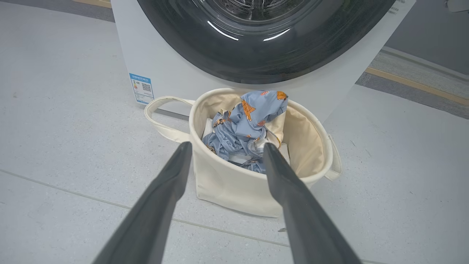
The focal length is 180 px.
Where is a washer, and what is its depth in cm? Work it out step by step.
Position in the image: (172, 69)
Endpoints: (125, 61), (371, 61)
Span in pixels = 371 − 125 = 246 px
True span ≈ 62.6 cm
Depth = focal length × true span ÷ span in pixels = 180 × 62.6 ÷ 246 = 45.8 cm
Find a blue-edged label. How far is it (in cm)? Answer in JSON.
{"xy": [141, 88], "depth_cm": 58.4}
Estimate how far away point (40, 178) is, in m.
0.448
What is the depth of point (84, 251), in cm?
36.6
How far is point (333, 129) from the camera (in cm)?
76.6
